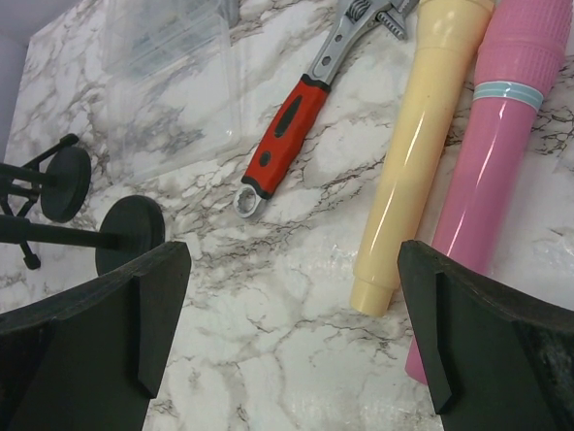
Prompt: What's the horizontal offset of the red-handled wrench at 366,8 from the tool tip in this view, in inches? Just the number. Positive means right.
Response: 2.1

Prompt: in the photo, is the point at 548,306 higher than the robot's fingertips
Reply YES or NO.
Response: NO

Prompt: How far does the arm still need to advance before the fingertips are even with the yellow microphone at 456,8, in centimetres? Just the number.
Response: 15.3

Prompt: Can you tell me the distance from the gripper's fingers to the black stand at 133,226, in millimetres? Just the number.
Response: 315

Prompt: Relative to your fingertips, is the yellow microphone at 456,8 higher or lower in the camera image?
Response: higher

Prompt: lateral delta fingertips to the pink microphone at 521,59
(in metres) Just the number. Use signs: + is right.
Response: 0.122

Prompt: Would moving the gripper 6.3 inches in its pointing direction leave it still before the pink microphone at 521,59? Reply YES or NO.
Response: NO

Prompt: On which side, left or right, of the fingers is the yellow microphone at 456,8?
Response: right

